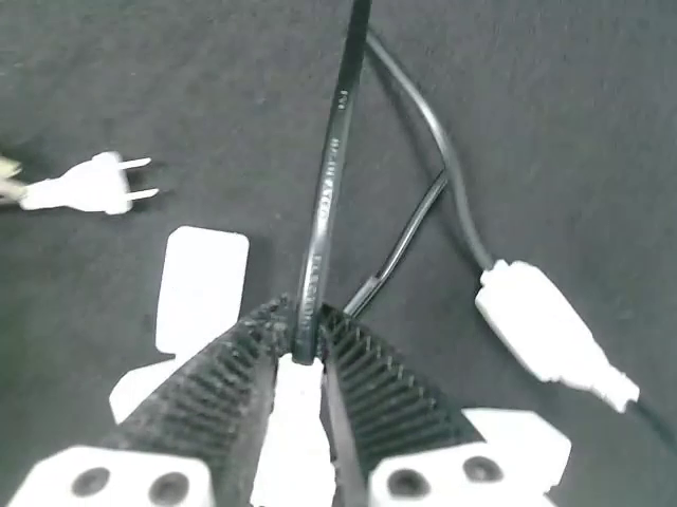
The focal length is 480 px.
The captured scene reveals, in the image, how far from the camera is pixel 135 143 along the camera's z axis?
0.669 ft

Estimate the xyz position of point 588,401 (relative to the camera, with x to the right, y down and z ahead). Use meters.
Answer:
(0.134, 0.082, 0.253)

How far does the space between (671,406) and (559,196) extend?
5.37 inches

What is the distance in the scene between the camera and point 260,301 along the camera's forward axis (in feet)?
0.728

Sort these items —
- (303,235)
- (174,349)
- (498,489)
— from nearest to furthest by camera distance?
(498,489) → (174,349) → (303,235)

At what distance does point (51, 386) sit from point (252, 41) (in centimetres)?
17.5

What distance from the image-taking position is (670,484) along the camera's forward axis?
26.9 centimetres

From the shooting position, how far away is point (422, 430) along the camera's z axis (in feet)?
0.285

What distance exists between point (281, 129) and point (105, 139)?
7.4 centimetres

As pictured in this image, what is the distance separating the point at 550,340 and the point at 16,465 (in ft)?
0.812

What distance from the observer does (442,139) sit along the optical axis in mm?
215

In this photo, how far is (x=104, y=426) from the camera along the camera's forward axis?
0.726ft

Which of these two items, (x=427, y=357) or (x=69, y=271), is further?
(x=427, y=357)

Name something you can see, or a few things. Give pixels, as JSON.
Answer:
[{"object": "black cord", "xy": [332, 158]}]

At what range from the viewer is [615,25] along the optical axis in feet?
0.731

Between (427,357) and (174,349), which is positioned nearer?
(174,349)

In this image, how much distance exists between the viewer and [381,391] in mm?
97

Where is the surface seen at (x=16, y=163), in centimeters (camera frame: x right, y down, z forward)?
(-13.0, -3.4, 19.9)
